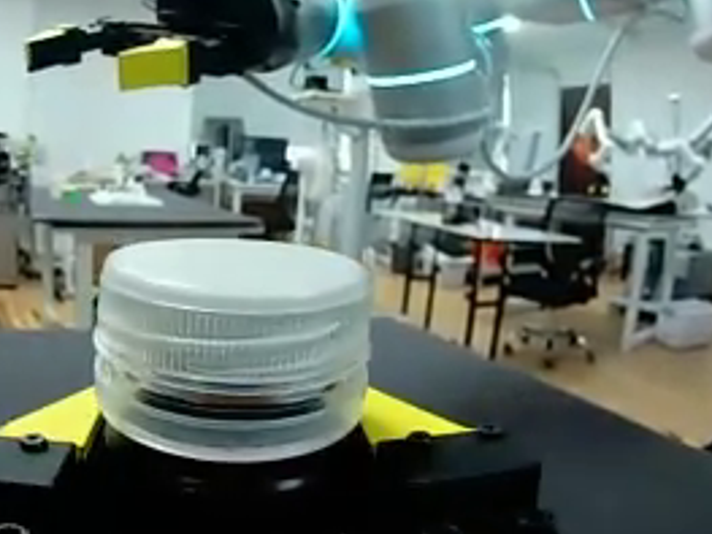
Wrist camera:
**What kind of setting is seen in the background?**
It is a bright lab or workshop with desks, chairs and robot arms.

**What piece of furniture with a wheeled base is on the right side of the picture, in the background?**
A black office chair

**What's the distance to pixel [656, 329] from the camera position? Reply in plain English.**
The distance between the lens and pixel [656, 329] is 11.5 feet.

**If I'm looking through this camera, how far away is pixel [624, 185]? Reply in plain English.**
The camera is separated from pixel [624, 185] by 14.6 feet.

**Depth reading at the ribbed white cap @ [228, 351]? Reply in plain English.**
Judging by eye, the ribbed white cap @ [228, 351] is 0.2 feet from the camera.

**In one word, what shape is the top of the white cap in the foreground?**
Round

